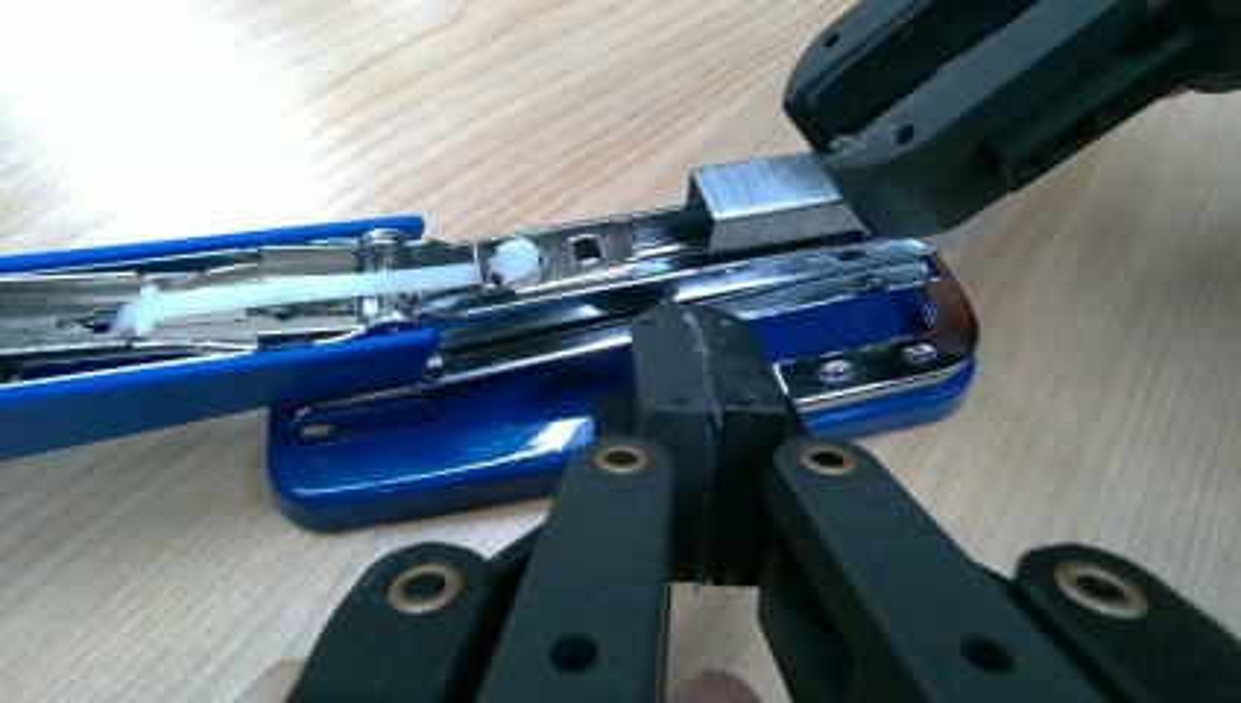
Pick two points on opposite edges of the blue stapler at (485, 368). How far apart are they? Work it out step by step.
Real size: about 4.3 cm
Endpoints: (469, 244), (502, 500)
Size in pixels = sqrt((502 - 469)^2 + (500 - 244)^2) = 258 px
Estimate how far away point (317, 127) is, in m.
0.162
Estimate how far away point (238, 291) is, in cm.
9.1
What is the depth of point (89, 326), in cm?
8.6
